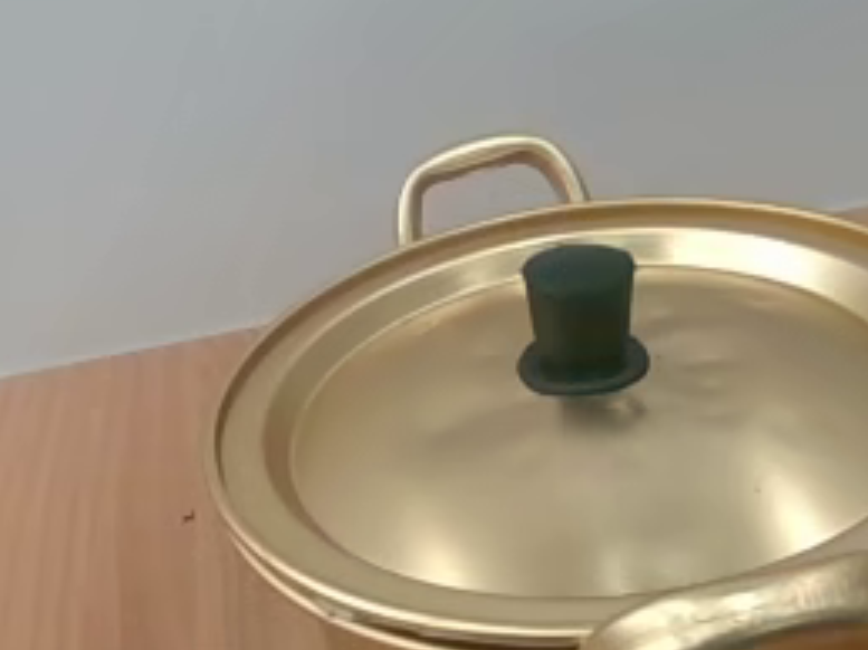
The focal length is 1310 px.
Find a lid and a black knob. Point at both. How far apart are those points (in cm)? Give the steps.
Lid: at (561, 413), depth ≈ 26.7 cm
Black knob: at (584, 353), depth ≈ 27.4 cm
Gap across the image ≈ 1.4 cm
Depth gap = 27.4 - 26.7 = 0.7 cm
Total distance = √(gap across the image² + depth gap²) = √(1.4² + 0.7²) = 1.6 cm
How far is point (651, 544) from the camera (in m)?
0.236
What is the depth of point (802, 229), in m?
0.319
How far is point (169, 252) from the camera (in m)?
0.481
